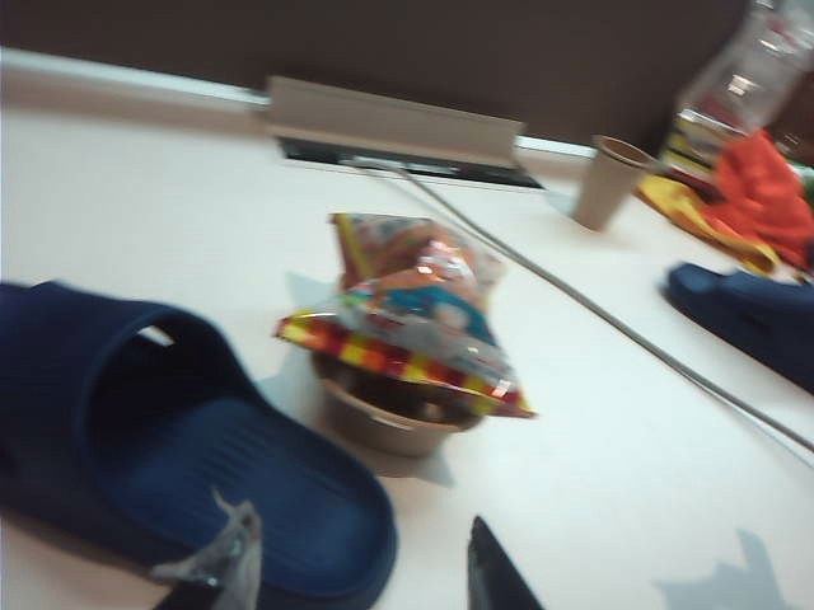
After releasing the blue slipper @ (125, 425), which way in the camera image should the wrist move to get to the plastic packet @ (405, 320), left or right? -> right
In pixel coordinates with the origin at the top-left and y increasing downward, which has the smaller y value: the plastic packet @ (405, 320) or the blue slipper @ (125, 425)? -> the plastic packet
If someone who confuses left with right were asked to point at the object on the right here, which would they point at, the plastic packet @ (405, 320) or the blue slipper @ (125, 425)? -> the blue slipper
